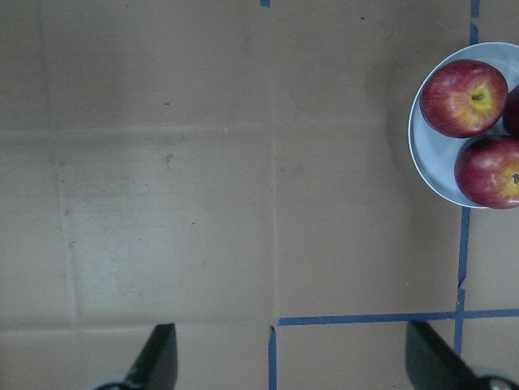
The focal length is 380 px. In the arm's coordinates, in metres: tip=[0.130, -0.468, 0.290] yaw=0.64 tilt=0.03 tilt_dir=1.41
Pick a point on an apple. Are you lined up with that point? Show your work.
Apple: at (464, 95)
Where the gripper would land: (267, 223)
Offset right in the image ≈ 0.194 m
Offset up in the image ≈ 0.135 m
Image right, in the arm's axes = (cos(yaw), sin(yaw)) = (cos(0.64), sin(0.64)) = (0.802, 0.597)
Image up, in the arm's axes = (-sin(yaw), cos(yaw)) = (-0.597, 0.802)
Move = offset right × image right + offset up × image up = 0.194 × (0.802, 0.597) + 0.135 × (-0.597, 0.802) = (0.075, 0.224) m
Target = tip + move = (0.130, -0.468) + (0.075, 0.224) = (0.205, -0.244) m
Length of the move = √(0.075² + 0.224²) = 0.236 m
Lined up (within 0.02 m)? 0.236 ≥ 0.02, so no
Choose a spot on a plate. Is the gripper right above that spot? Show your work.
Plate: at (435, 150)
Where the gripper would land: (267, 223)
Offset right in the image ≈ 0.199 m
Offset up in the image ≈ 0.083 m
Image right, in the arm's axes = (cos(yaw), sin(yaw)) = (cos(0.64), sin(0.64)) = (0.802, 0.597)
Image up, in the arm's axes = (-sin(yaw), cos(yaw)) = (-0.597, 0.802)
Move = offset right × image right + offset up × image up = 0.199 × (0.802, 0.597) + 0.083 × (-0.597, 0.802) = (0.110, 0.185) m
Target = tip + move = (0.130, -0.468) + (0.110, 0.185) = (0.240, -0.283) m
Length of the move = √(0.110² + 0.185²) = 0.215 m
Lined up (within 0.02 m)? 0.215 ≥ 0.02, so no
